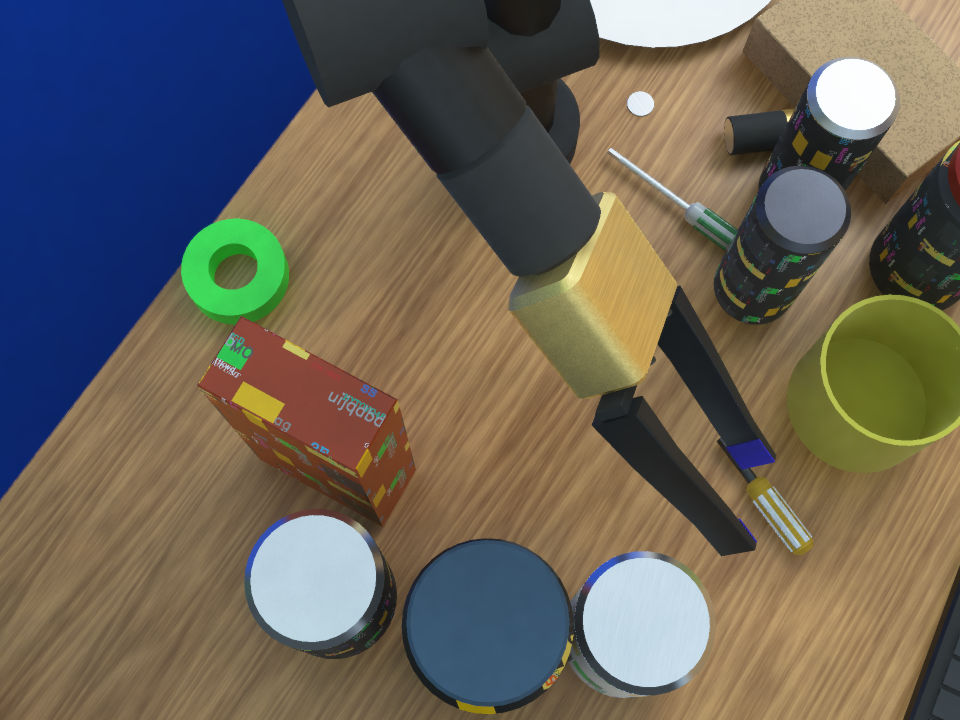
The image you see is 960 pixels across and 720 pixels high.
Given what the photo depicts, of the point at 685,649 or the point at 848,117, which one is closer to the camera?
the point at 685,649

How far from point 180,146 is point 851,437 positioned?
96.8 cm

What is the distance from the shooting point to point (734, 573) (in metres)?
0.743

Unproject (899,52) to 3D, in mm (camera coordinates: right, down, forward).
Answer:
(277, -203, 796)

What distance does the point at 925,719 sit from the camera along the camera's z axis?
2.314ft

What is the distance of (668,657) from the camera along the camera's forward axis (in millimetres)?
622

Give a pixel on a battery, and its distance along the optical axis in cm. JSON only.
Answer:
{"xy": [755, 131], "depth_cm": 80.0}

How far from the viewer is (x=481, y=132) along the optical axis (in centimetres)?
49.2

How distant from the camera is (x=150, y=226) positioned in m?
1.470

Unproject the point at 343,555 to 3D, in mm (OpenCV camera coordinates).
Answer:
(-72, 103, 636)

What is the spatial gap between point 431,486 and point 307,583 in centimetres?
14.4

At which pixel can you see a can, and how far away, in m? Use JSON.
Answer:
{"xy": [781, 243], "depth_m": 0.664}

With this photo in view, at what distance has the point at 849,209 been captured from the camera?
66.9 centimetres

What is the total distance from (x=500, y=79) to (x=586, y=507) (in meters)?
0.337

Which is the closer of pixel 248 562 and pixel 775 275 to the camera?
pixel 248 562

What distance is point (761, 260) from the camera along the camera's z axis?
693 millimetres

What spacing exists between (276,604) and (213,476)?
0.154 meters

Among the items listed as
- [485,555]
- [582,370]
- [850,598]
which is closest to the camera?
[582,370]

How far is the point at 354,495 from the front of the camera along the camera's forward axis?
67.2 centimetres
